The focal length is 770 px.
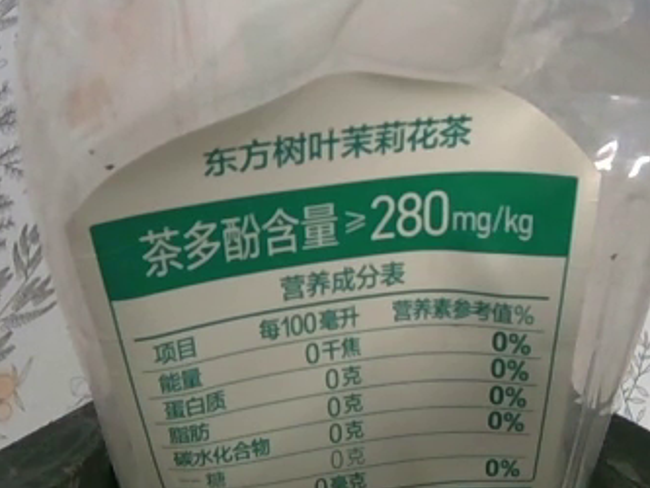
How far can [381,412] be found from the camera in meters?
0.080

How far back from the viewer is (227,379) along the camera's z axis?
0.078m

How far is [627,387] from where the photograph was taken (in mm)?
327

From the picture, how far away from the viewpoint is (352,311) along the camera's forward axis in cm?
7.6

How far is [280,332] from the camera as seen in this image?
3.02 inches

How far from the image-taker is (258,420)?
0.261ft

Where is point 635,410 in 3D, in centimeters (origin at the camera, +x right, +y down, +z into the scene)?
(13.4, 7.2, 32.4)

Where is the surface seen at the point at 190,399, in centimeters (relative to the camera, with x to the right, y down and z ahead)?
(-1.4, 1.6, 7.9)

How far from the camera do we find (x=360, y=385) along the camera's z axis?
0.079 metres

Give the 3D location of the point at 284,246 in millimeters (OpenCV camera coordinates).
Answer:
(-4, 0, 74)

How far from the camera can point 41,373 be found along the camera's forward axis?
1.147 ft

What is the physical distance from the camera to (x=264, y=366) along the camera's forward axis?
0.078 m
